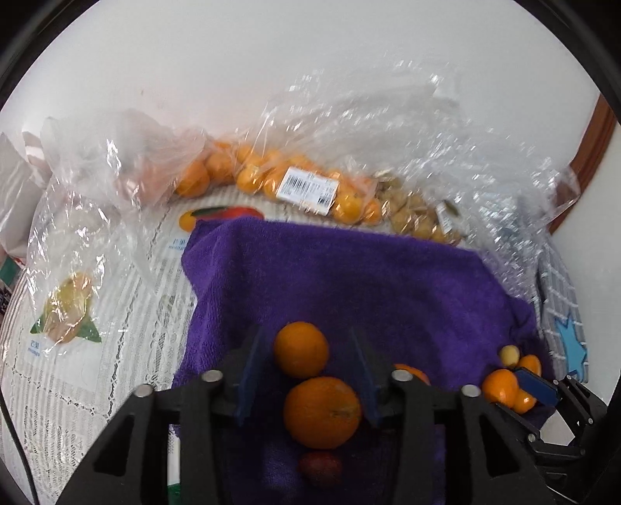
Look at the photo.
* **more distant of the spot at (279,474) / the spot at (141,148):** spot at (141,148)
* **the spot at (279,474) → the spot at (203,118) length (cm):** 36
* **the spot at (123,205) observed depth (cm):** 15
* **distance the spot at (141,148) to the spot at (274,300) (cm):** 18
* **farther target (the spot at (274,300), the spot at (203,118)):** spot at (203,118)
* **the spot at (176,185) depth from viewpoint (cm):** 19
